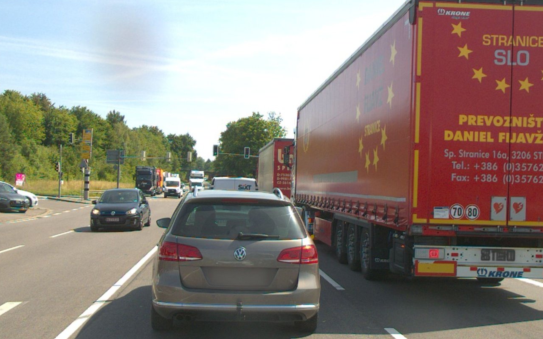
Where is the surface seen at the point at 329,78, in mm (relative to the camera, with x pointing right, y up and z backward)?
(1345, 2035, -16022)

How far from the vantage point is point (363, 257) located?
12294mm

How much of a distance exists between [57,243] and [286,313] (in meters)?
13.5

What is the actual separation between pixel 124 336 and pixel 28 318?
1529 millimetres

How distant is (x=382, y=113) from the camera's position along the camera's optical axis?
35.3 feet

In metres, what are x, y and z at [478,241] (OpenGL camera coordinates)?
(3.46, -1.15, -11.49)

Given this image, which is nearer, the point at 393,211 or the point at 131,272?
the point at 393,211

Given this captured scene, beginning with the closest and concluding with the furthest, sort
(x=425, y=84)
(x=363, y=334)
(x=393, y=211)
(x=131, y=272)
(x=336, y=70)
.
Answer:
(x=363, y=334)
(x=425, y=84)
(x=393, y=211)
(x=131, y=272)
(x=336, y=70)

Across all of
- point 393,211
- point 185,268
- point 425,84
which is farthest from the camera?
point 393,211

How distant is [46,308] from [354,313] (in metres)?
3.82

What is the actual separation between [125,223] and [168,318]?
17433 millimetres

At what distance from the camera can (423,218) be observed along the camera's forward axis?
348 inches

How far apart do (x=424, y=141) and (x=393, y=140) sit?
3.07 ft

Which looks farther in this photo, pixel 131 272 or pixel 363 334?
pixel 131 272

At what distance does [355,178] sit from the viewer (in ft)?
41.7

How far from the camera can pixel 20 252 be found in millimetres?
15785

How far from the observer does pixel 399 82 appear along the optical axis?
9541mm

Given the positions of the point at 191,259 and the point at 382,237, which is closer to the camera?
the point at 191,259

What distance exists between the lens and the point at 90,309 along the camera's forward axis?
8227mm

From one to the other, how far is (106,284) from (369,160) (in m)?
4.73

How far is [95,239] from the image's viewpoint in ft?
64.3

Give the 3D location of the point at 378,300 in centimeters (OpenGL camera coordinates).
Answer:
(148, -172, -940)

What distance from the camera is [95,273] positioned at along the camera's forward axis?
1176 centimetres
